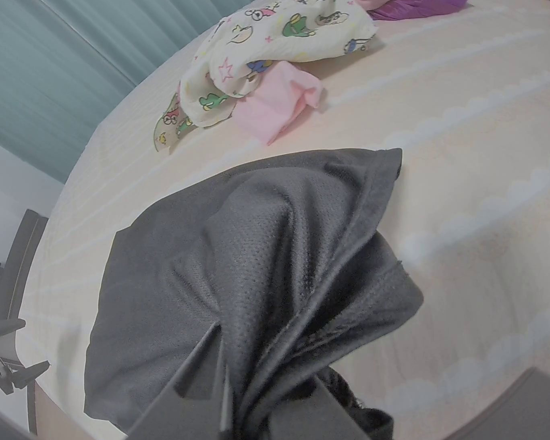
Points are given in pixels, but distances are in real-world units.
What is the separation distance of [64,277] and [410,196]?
23.06 inches

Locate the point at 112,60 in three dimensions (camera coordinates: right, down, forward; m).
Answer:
(-1.076, -1.118, 0.923)

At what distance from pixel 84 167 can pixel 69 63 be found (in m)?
1.11

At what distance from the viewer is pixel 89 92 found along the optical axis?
40.64 inches

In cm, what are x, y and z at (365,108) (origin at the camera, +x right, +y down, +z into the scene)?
(8.5, -9.9, 17.2)

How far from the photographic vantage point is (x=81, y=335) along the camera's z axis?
20.2 centimetres

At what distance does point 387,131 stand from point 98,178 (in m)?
0.62

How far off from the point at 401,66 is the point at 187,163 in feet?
0.91

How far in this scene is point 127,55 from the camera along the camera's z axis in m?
0.94

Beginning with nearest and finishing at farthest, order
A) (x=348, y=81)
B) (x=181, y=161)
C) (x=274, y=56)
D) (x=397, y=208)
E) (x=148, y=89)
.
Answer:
(x=397, y=208) → (x=274, y=56) → (x=348, y=81) → (x=181, y=161) → (x=148, y=89)

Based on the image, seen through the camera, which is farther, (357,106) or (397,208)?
(357,106)

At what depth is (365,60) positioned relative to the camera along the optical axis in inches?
7.85

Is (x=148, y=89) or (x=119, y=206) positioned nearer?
(x=119, y=206)

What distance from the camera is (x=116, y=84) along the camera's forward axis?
1.08m

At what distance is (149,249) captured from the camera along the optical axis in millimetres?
184

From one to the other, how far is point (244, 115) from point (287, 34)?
0.10 meters

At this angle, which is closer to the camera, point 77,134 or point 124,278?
point 124,278

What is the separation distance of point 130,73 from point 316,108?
164.5 centimetres

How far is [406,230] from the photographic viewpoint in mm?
122

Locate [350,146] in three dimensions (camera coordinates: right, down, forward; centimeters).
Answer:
(6.3, -5.9, 16.3)

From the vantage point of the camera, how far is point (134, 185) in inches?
11.83

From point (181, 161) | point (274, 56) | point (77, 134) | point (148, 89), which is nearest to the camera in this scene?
point (274, 56)

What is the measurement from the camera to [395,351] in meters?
0.10
